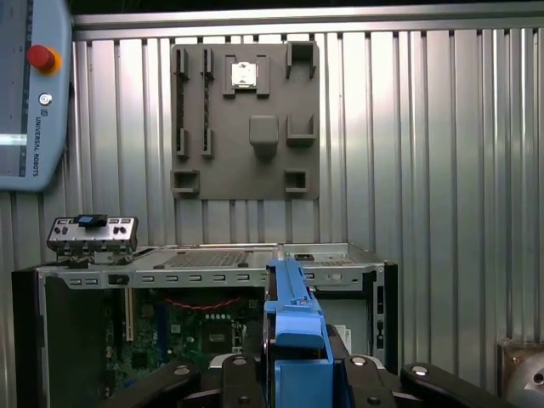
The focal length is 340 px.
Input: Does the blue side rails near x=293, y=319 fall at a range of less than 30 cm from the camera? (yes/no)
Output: Yes
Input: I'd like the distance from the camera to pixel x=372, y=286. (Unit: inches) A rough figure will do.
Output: Looks like 12 in.
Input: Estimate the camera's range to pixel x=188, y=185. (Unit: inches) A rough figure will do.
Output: I'd say 18 in.
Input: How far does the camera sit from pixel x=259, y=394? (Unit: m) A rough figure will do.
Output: The camera is 0.09 m from pixel x=259, y=394.
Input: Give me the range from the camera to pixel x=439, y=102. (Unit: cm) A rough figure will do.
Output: Maybe 48 cm.
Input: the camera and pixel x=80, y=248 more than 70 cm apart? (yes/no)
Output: No
